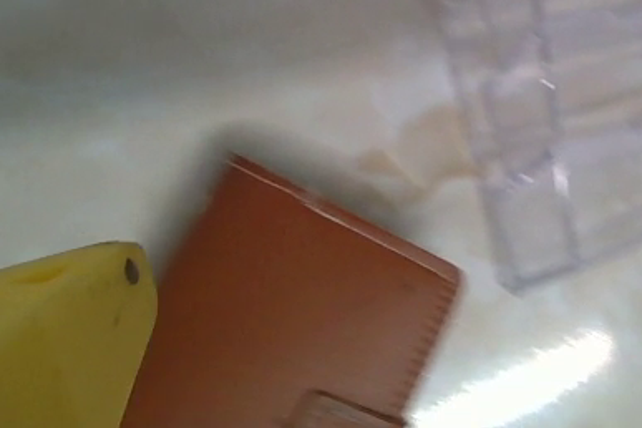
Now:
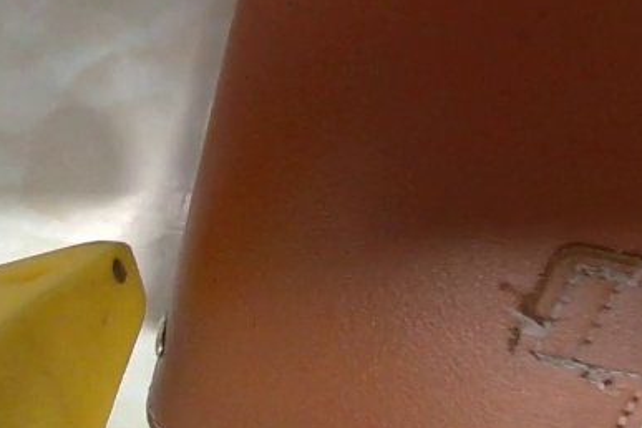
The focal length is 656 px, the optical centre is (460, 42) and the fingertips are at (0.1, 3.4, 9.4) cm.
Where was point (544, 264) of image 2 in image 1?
[297, 404]
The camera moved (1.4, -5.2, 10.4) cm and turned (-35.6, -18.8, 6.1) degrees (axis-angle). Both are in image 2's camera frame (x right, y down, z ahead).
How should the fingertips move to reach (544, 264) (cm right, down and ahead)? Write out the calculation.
Same point in image 1: (297, 404)
Lens distortion: small
Without the rotation = (297, 404) rotated by (35.6, 18.8, -6.1) degrees = (541, -38)
Shift in y = -38 - 264 = -302 px
Pixels from centre = -38 - 42 = -80 px
Depth = (focal length * move down - pixels from centre * move ahead) / shift = (656 * (-5.2) - (-80) * 10.4) / (-302) = (-3411.2 - (-832)) / (-302) = -2579.2 / (-302) = 8.5 cm
Right of the camera = (x - centre x) * depth / focal length = (544 - 460) * 8.5 / 656 = 1.1 cm
Down from the camera = (y - centre y) * depth / focal length = (264 - 42) * 8.5 / 656 = 2.9 cm
From the fingertips = (right, down, depth) - fingertips = (1.1, 2.9, 8.5) - (0.1, 3.4, 9.4) = (1.0, -0.5, -0.9) cm
Between the fingers? yes
